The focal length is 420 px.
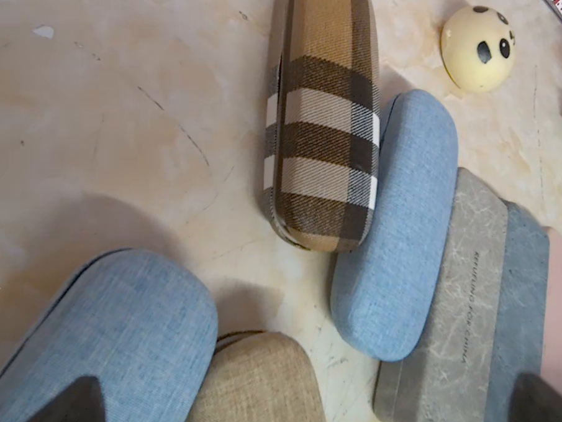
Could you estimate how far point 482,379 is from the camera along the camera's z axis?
0.273 metres

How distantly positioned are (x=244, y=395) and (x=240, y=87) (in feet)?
0.455

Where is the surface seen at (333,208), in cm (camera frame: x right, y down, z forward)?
(2.6, -0.2, 20.3)

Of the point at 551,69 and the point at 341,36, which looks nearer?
the point at 341,36

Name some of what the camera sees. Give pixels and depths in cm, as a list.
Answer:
- brown plaid case (321,101): 20.2 cm

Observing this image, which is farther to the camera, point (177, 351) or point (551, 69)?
point (551, 69)

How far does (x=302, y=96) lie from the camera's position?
0.658 ft

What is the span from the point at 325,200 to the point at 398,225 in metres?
0.057

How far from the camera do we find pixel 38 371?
0.137 meters

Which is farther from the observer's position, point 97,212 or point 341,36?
point 341,36

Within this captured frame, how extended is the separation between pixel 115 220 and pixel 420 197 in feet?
0.537

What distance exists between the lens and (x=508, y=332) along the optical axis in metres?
0.295

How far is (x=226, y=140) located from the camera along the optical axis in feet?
0.709

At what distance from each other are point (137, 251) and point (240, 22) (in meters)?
0.132

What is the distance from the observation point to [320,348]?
0.243 meters

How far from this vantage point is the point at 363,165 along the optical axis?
21.5 centimetres

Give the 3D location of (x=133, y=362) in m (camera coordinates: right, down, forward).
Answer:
(-0.049, 0.047, 0.152)

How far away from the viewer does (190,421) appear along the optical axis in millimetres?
172
